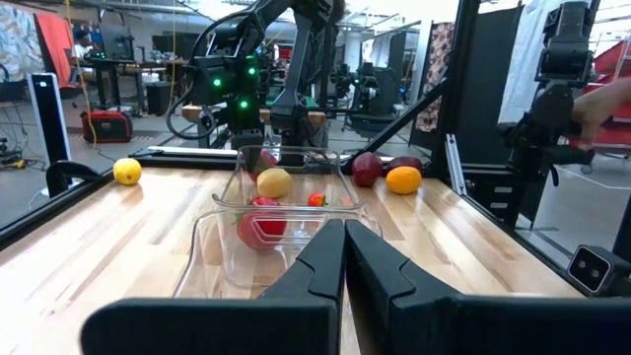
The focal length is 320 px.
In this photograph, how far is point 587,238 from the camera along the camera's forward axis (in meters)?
2.386

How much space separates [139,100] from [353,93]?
286.3 centimetres

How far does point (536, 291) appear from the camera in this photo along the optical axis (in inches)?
15.40

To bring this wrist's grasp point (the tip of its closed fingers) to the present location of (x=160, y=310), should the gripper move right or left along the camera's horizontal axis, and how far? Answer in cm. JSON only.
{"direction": "left", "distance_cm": 2.7}

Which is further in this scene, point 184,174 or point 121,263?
point 184,174

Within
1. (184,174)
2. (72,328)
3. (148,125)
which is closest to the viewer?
(72,328)

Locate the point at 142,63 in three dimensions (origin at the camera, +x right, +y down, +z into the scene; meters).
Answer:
(-2.171, -1.452, 3.927)

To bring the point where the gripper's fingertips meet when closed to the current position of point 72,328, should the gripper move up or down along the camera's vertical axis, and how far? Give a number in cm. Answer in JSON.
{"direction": "down", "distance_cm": 12.0}

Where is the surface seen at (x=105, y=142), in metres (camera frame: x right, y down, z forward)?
(-2.429, -0.437, 3.617)

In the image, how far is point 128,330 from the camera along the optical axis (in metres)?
0.035

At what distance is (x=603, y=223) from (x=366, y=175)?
302.5 centimetres

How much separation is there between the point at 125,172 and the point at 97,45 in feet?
13.739

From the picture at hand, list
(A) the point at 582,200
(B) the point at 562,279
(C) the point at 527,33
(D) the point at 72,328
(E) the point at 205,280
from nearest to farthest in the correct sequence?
(D) the point at 72,328 < (E) the point at 205,280 < (B) the point at 562,279 < (C) the point at 527,33 < (A) the point at 582,200

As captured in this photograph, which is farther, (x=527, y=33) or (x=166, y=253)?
(x=527, y=33)

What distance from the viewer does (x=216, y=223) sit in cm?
50.5

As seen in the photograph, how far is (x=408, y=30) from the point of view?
3.605 metres

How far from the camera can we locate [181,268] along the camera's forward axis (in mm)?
393

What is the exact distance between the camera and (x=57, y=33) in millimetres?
3298

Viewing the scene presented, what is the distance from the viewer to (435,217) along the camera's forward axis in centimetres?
57.1

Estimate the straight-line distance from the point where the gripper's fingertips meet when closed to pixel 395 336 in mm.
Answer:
53

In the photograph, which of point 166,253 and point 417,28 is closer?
point 166,253

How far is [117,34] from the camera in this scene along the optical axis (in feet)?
12.508

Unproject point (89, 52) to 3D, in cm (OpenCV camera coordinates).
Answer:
(-268.5, -150.5, 371.3)

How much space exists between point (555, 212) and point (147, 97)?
4.669 meters

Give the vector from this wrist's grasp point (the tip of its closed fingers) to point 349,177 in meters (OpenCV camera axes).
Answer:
(0.065, -0.028, 0.649)

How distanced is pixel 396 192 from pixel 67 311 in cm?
56.0

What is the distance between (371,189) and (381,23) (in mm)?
3426
